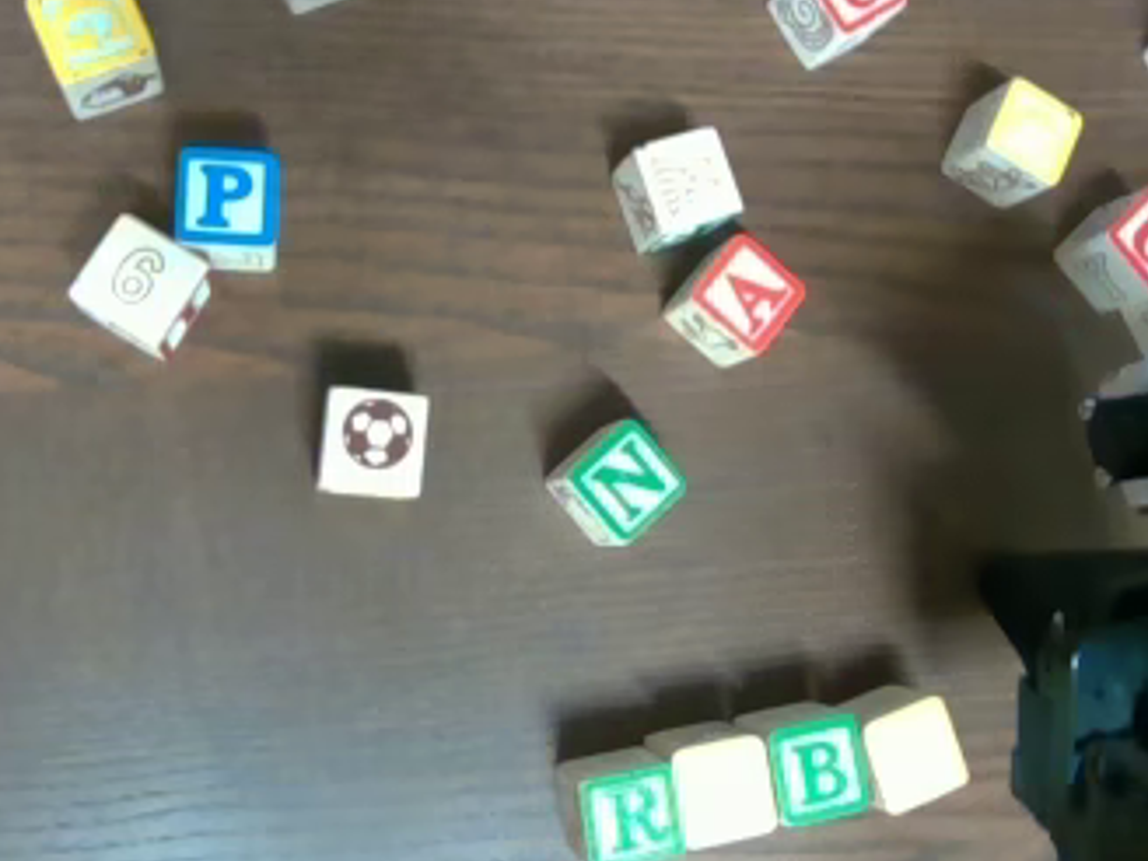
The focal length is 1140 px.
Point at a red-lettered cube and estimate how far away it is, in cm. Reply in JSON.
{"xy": [743, 295], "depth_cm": 36.7}
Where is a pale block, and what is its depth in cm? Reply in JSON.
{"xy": [719, 757], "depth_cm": 34.5}
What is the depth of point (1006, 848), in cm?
39.4
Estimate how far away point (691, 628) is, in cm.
38.3
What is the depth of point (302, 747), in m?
0.354
